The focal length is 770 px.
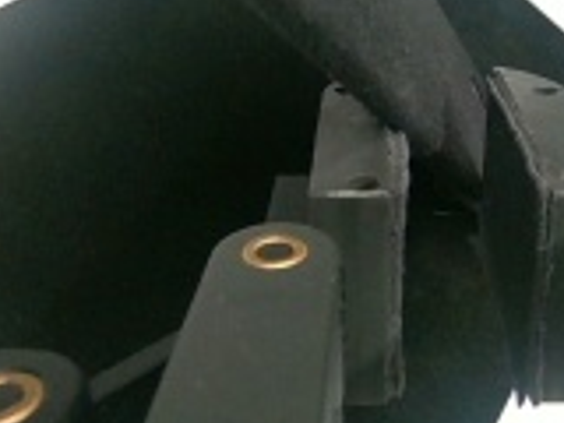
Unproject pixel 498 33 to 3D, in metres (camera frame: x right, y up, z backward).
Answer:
(0.052, 0.042, -0.176)

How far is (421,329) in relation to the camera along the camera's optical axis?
5.19 inches

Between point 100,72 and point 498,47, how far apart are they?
0.091 m

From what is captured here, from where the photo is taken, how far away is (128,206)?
12.4cm

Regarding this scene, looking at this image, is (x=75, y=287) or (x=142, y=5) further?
(x=142, y=5)

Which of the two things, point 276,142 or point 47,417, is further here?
point 276,142

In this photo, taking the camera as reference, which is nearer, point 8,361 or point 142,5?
point 8,361

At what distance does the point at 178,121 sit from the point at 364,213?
6.3 centimetres

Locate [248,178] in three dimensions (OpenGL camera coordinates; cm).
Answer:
(-0.5, 0.6, -13.4)

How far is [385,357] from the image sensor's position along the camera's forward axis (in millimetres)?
84

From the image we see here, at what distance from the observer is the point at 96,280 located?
117 mm

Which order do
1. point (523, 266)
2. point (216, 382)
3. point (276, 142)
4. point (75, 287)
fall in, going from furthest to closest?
point (276, 142), point (75, 287), point (523, 266), point (216, 382)

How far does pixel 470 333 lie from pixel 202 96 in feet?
0.209

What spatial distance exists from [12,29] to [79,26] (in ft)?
0.035

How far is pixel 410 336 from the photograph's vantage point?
13.1 cm

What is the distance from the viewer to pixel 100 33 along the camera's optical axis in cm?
13.9

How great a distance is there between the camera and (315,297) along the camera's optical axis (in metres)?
0.068

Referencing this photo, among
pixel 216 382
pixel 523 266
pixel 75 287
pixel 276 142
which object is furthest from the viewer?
pixel 276 142

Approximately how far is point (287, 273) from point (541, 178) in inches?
1.12

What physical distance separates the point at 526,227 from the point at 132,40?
0.280 ft

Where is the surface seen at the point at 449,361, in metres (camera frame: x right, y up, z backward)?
(0.029, -0.026, -0.131)

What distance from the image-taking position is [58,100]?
5.10 inches

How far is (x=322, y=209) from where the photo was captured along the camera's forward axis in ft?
0.264
